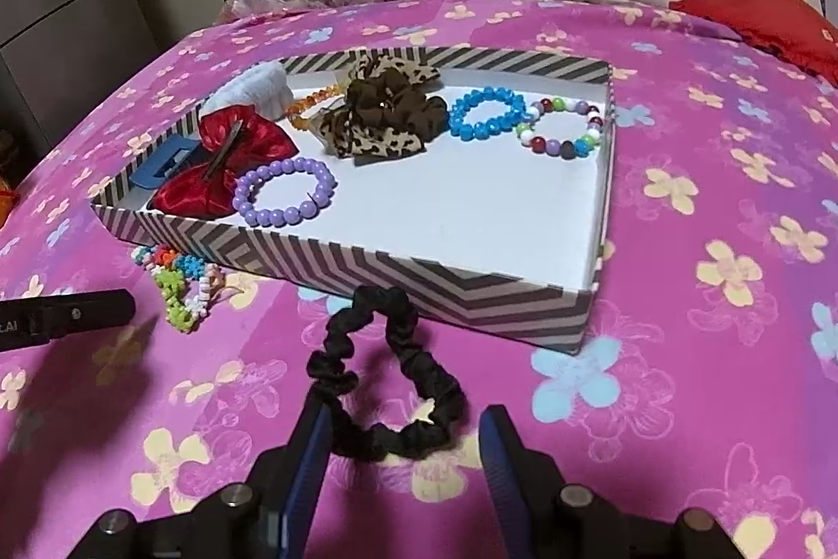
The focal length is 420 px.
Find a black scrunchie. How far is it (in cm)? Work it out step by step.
Position in the image: (368, 445)
Endpoints: (335, 313), (420, 458)
Size in the image = √((420 - 335)² + (458 - 313)²) = 168 px
Real size ≈ 5.8 cm
Depth = focal length × real size / size in the image = 420 × 5.8 / 168 = 14.5 cm
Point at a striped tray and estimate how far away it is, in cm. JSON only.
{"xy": [487, 301], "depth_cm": 14.8}
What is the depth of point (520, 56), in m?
0.266
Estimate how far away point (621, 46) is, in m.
0.348
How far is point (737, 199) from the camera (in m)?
0.187
